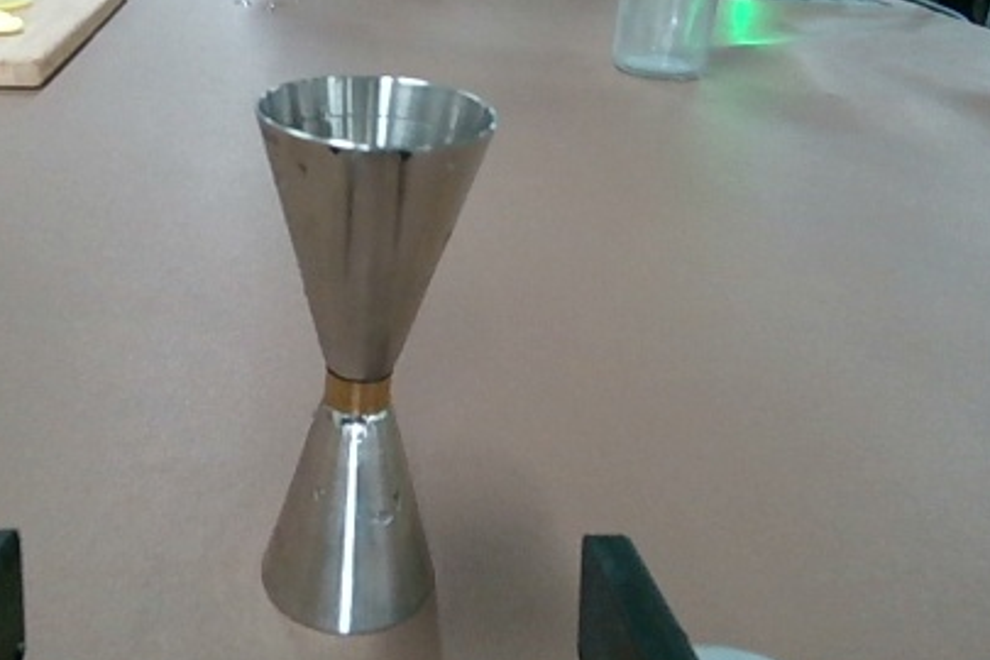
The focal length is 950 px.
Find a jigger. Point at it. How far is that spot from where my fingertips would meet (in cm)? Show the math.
Where the fingertips would meet: at (305, 551), depth: about 16.4 cm
Jigger: at (363, 345), depth: about 19.8 cm
Forward = object depth - fingertip depth = 19.8 - 16.4 = 3.4 cm
Right of the fingertips: about 1.0 cm
Down from the fingertips: about -3.1 cm
Total distance = sqrt(forward^2 + right^2 + down^2) = sqrt(3.4^2 + 1.0^2 + (-3.1)^2) = 4.7 cm
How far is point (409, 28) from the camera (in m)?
0.84
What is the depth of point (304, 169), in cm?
17.3
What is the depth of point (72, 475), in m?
0.25
